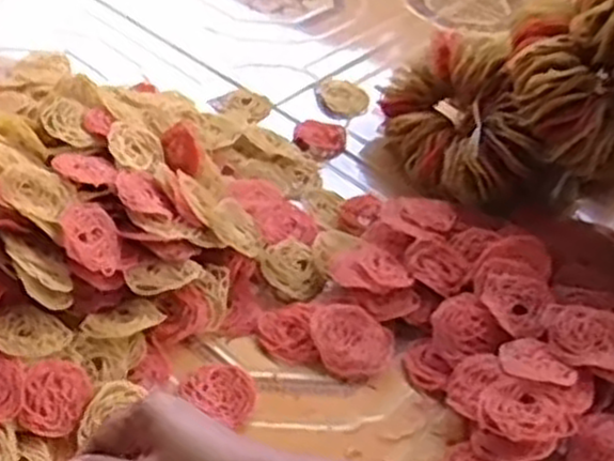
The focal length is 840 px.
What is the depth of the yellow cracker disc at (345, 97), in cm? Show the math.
Edges: (315, 97), (369, 97)
Physical size ≈ 6.3 cm
Size in the image = 369 − 315 = 54 px
Distance from the camera = focal length × physical size / size in the image = 840 × 6.3 / 54 = 98.0 cm
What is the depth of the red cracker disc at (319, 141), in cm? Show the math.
Edges: (292, 140), (346, 140)
Physical size ≈ 5.9 cm
Size in the image = 346 − 292 = 54 px
Distance from the camera = focal length × physical size / size in the image = 840 × 5.9 / 54 = 91.8 cm
